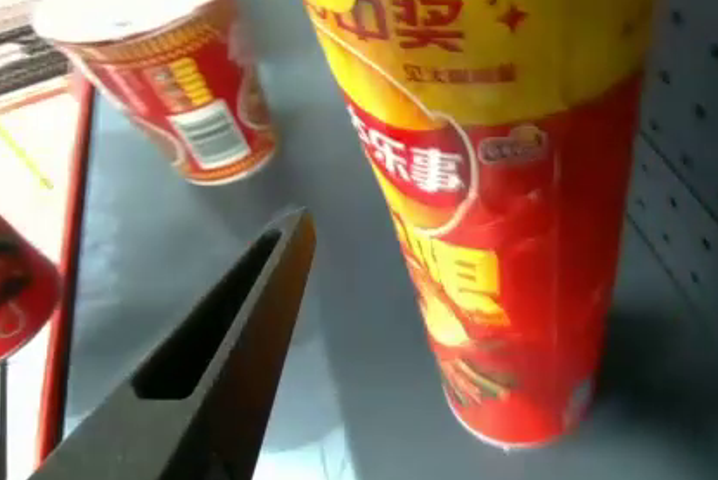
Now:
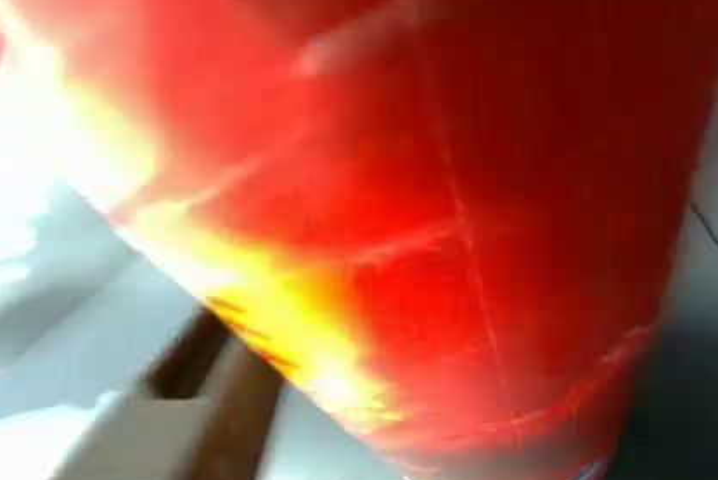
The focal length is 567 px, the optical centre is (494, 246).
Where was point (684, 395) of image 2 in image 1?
[640, 359]
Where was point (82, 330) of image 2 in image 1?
hidden
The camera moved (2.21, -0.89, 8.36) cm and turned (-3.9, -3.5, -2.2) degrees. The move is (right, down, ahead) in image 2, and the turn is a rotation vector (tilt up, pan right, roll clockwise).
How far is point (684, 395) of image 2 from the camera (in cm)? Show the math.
Same point in image 1: (640, 359)
Lens distortion: small
Without the rotation = (640, 359) rotated by (3.9, 3.5, 2.2) degrees = (672, 327)
Parallax in y = 327 - 395 = -68 px
Pixels from centre = 327 - 246 = 81 px
Depth = (focal length * move down - pixels from centre * move ahead) / parallax = (567 * (-0.89) - 81 * 8.36) / (-68) = (-504.63 - 677.16) / (-68) = -1181.79 / (-68) = 17.4 cm
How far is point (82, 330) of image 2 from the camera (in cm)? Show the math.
Same point in image 1: hidden, so can't triangulate
Depth by eye: about 22.0 cm
